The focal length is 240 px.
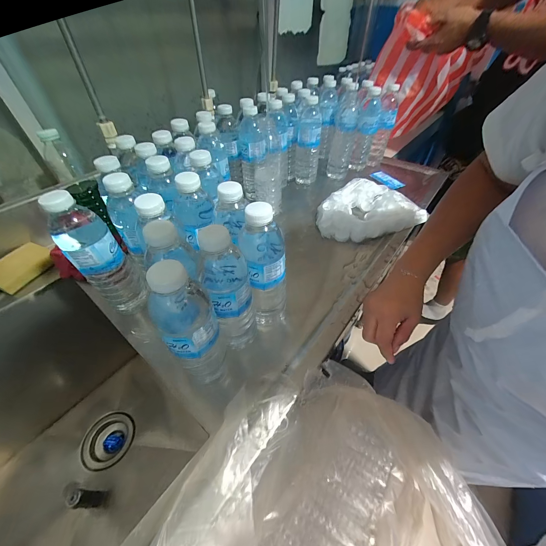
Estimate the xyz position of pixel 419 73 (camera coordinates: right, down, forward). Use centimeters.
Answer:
(43.8, -59.7, 72.6)

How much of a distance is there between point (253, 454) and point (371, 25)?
1.552 metres

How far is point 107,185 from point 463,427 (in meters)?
0.703

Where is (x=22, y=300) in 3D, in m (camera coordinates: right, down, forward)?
(-0.461, 0.050, 0.448)

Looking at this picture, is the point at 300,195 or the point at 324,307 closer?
the point at 324,307

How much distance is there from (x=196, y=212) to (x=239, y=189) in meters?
0.083

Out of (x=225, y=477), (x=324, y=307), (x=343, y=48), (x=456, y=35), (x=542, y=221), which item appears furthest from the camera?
(x=343, y=48)

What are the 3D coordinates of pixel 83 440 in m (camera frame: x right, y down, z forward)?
(-0.461, 0.406, 0.591)

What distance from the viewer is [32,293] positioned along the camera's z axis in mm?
455

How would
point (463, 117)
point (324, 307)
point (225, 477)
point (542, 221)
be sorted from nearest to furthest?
1. point (542, 221)
2. point (225, 477)
3. point (324, 307)
4. point (463, 117)

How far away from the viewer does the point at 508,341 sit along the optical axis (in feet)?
0.788

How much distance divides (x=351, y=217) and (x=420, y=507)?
1.780 ft

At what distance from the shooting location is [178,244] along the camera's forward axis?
274 millimetres

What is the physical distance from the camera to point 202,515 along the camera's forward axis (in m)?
0.244

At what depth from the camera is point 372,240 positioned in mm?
534

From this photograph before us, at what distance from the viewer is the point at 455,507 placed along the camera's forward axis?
354 mm

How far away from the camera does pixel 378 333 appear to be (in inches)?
13.56

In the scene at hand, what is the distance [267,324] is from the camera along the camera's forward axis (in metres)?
0.407

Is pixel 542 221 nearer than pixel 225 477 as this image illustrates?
Yes

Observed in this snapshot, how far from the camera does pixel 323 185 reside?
730mm

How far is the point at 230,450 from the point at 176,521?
0.073 meters

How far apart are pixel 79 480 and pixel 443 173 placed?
121.7cm

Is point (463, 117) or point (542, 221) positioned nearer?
point (542, 221)
